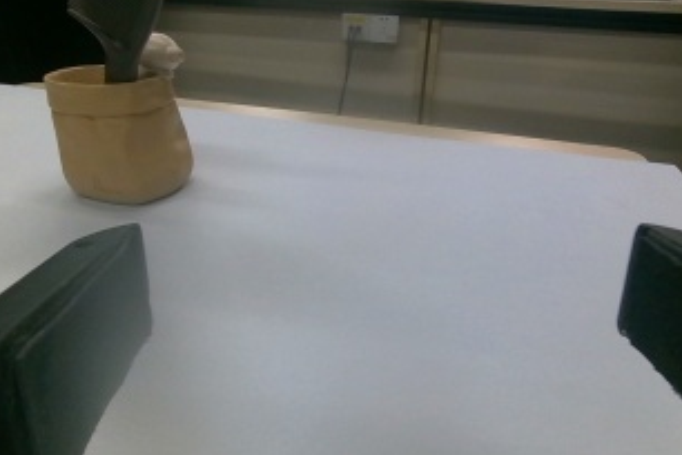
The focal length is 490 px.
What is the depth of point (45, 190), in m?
0.333
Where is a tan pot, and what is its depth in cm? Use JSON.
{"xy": [128, 159], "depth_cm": 29.9}
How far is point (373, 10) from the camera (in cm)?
143.8
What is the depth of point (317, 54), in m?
1.562
